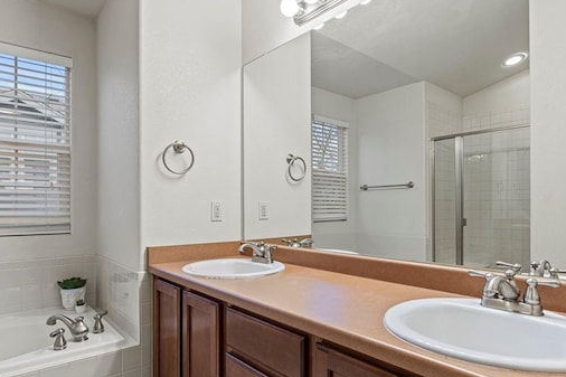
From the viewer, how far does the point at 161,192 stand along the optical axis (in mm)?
1998

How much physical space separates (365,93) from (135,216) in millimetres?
1355

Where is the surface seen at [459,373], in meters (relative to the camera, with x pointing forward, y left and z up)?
(0.63, -0.33, -0.34)

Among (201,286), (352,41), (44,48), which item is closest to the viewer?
(201,286)

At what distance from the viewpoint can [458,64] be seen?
1.32m

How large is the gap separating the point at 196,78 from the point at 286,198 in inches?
35.1

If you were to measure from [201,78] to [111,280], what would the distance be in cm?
140

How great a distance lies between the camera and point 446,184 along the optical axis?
1.33m

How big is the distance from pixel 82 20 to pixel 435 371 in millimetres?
3121

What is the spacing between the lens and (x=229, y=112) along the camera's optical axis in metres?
2.32

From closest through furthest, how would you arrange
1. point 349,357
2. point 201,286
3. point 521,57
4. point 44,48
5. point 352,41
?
point 349,357, point 521,57, point 201,286, point 352,41, point 44,48

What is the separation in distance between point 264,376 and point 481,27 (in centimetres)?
143

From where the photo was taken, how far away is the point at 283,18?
211 cm

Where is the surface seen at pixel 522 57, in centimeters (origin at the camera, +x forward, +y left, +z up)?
(114, -77, 42)

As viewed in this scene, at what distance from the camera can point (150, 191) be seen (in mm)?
1960

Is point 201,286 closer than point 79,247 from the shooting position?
Yes

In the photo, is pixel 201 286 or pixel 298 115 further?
pixel 298 115

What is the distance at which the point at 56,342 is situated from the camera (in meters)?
1.78

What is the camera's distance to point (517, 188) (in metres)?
1.13

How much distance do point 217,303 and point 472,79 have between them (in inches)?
49.3

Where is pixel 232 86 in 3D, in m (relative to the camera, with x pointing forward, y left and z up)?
(2.34, 0.32, 0.65)

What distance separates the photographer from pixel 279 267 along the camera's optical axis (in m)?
1.77

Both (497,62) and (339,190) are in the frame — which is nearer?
(497,62)
